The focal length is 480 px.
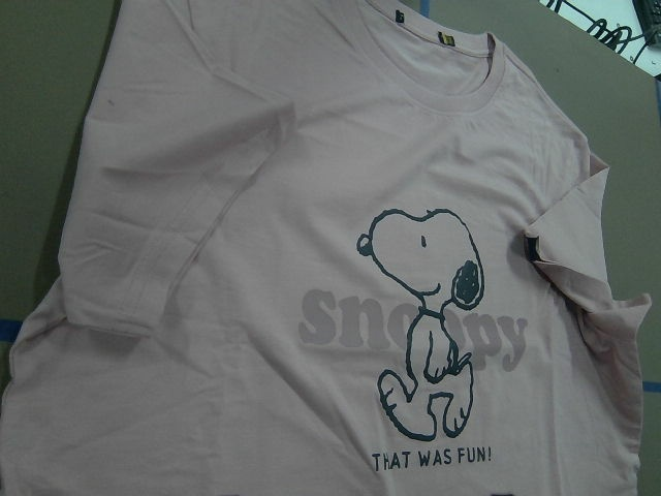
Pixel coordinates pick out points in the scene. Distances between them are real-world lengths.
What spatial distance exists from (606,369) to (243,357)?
1.132 feet

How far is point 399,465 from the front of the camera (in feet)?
1.029

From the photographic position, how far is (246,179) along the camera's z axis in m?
0.300

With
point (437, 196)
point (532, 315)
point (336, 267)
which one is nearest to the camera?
point (336, 267)

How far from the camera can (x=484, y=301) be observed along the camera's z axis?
1.265ft

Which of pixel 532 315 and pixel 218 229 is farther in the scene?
pixel 532 315

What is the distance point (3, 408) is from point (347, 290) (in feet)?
0.643

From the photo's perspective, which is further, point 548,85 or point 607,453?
point 548,85

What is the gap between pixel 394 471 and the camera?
0.311 m

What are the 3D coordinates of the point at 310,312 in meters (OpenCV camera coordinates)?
(-0.013, 0.039, 0.304)

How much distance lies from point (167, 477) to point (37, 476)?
5.8 cm

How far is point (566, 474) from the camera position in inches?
15.43

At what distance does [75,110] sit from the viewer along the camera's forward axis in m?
0.259

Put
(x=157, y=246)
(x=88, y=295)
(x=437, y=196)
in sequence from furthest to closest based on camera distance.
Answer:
(x=437, y=196)
(x=157, y=246)
(x=88, y=295)

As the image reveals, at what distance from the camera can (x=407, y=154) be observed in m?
0.375

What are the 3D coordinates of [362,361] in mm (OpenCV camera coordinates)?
(20, 72, 316)

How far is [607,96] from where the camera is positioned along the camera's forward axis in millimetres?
560

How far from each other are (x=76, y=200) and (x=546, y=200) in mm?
395

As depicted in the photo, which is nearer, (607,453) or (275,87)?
(275,87)

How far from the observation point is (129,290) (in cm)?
24.4

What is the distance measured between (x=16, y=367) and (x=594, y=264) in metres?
0.469

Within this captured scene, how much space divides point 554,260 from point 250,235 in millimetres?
279

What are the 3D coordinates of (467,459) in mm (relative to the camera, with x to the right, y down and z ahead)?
(97, 149, 343)
